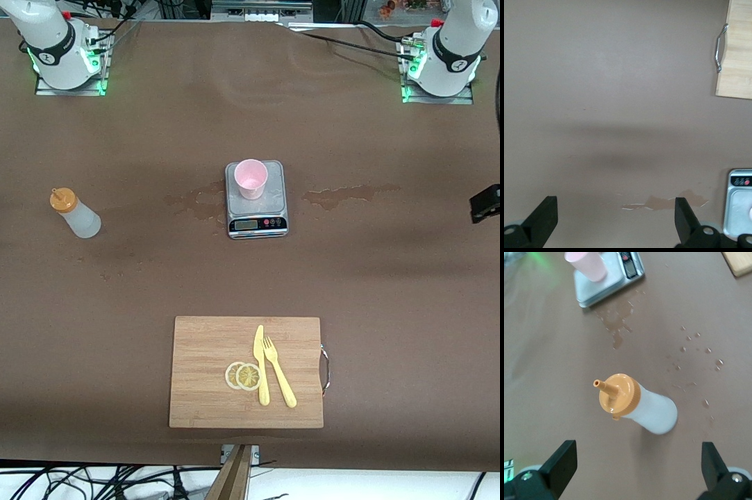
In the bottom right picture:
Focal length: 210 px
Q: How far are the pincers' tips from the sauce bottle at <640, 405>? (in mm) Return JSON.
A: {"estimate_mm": 117}
